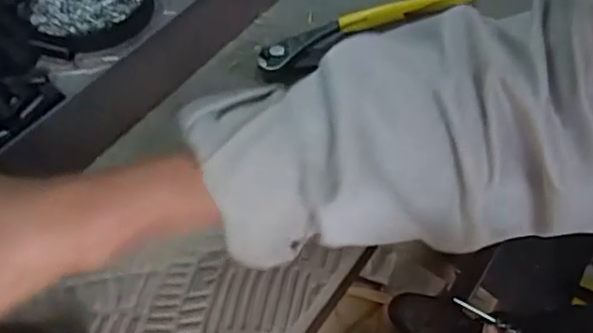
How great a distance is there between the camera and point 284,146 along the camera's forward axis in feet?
0.891

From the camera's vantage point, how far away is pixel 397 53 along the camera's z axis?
26.3 centimetres

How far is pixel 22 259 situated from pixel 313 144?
121 millimetres

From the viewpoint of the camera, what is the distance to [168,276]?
34.0 centimetres

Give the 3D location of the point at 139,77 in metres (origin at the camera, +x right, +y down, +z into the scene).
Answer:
(-0.100, -0.059, 0.429)

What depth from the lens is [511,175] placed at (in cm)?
28.4

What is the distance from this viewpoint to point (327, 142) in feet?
0.872

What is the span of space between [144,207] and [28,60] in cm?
23.4

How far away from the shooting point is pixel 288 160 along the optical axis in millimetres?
271

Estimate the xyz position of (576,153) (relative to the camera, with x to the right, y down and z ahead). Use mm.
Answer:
(127, -6, 256)

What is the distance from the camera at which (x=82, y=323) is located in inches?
13.07

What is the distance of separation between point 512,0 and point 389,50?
26.9cm

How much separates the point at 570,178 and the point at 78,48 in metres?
0.354

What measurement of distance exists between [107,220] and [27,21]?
0.904 ft

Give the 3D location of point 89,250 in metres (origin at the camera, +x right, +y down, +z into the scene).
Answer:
(-0.080, 0.034, 0.264)

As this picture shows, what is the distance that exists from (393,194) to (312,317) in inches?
3.33

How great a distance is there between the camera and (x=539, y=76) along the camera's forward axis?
0.829 ft

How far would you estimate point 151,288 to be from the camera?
1.107 ft
